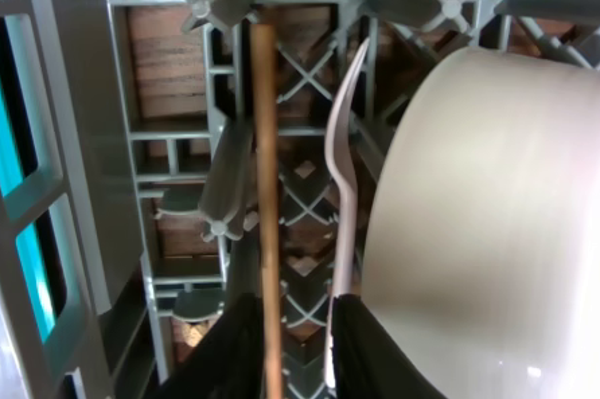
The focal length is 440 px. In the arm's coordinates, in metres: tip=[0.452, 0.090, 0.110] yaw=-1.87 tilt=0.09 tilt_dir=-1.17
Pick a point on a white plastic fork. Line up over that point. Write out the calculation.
White plastic fork: at (346, 176)
Where the gripper would land: (281, 162)
Error right in the image ≈ 0.024 m
Error up in the image ≈ -0.001 m
Image right, in the arm's axes = (cos(yaw), sin(yaw)) = (cos(-1.87), sin(-1.87)) = (-0.295, -0.956)
Image up, in the arm's axes = (-sin(yaw), cos(yaw)) = (0.956, -0.295)
Move = error right × image right + error up × image up = 0.024 × (-0.295, -0.956) + (-0.001) × (0.956, -0.295) = (-0.008, -0.023) m
New position = tip + move = (0.452, 0.090) + (-0.008, -0.023) = (0.444, 0.067) m
Length of the move = √((-0.008)² + (-0.023)²) = 0.024 m
Already lined up (within 0.02 m)? 0.024 ≥ 0.02, so no
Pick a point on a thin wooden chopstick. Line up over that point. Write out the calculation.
Thin wooden chopstick: at (263, 30)
Where the gripper would land: (281, 162)
Error right in the image ≈ -0.006 m
Error up in the image ≈ 0.053 m
Image right, in the arm's axes = (cos(yaw), sin(yaw)) = (cos(-1.87), sin(-1.87)) = (-0.295, -0.956)
Image up, in the arm's axes = (-sin(yaw), cos(yaw)) = (0.956, -0.295)
Move = error right × image right + error up × image up = -0.006 × (-0.295, -0.956) + 0.053 × (0.956, -0.295) = (0.052, -0.010) m
New position = tip + move = (0.452, 0.090) + (0.052, -0.010) = (0.504, 0.080) m
Length of the move = √(0.052² + (-0.010)²) = 0.053 m
Already lined up (within 0.02 m)? 0.053 ≥ 0.02, so no
